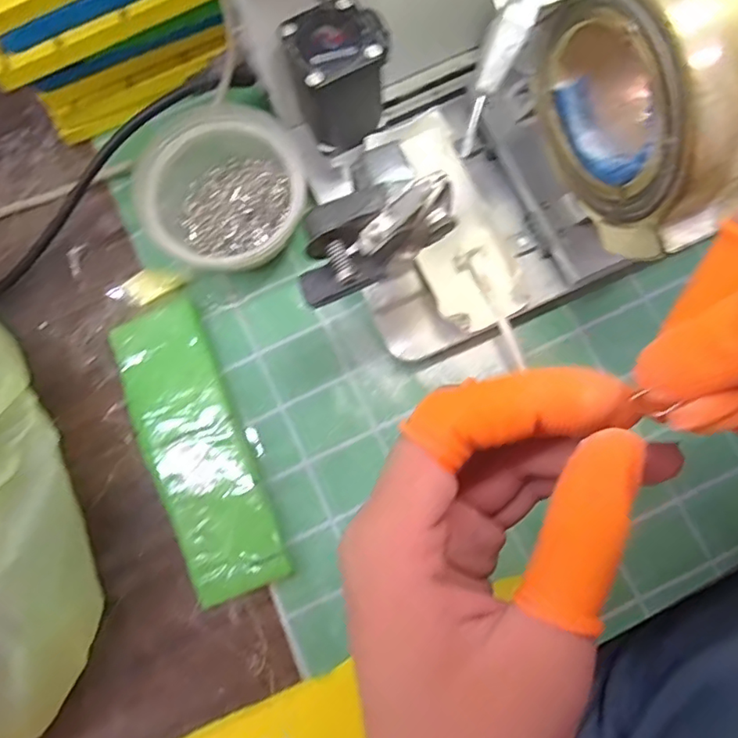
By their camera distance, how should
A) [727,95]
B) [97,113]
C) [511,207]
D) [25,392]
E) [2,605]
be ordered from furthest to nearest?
[97,113]
[511,207]
[25,392]
[2,605]
[727,95]

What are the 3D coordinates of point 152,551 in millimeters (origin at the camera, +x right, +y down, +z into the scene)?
(-132, 111, 323)

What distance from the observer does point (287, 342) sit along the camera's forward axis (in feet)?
1.131

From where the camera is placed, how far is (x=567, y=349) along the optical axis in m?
0.334

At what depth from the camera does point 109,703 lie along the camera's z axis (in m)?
0.308

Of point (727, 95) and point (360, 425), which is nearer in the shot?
point (727, 95)

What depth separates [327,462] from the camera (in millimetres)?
328

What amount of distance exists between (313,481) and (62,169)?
0.282 m

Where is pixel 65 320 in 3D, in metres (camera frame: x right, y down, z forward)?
(-0.201, -0.032, 0.352)

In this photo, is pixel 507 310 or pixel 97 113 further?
pixel 97 113

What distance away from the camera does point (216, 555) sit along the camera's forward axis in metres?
0.306

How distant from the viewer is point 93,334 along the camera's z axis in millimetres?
351

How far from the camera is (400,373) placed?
0.338m

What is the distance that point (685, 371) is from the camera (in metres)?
0.135

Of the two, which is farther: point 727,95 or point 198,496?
point 198,496

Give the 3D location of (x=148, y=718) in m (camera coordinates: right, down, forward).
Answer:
(-0.127, 0.203, 0.309)

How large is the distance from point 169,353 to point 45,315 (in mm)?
94

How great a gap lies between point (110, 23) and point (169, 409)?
0.227 m

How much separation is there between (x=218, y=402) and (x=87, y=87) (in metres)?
0.226

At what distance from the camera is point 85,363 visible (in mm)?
348

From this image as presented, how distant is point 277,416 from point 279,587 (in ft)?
0.332

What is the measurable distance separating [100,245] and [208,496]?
0.190m

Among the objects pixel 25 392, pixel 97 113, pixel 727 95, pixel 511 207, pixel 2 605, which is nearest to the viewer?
pixel 727 95
